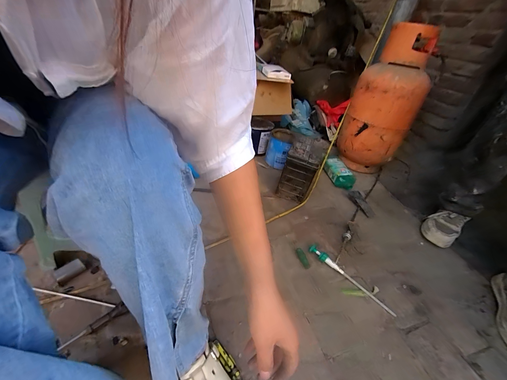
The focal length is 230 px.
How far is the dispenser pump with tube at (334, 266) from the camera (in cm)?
69.2
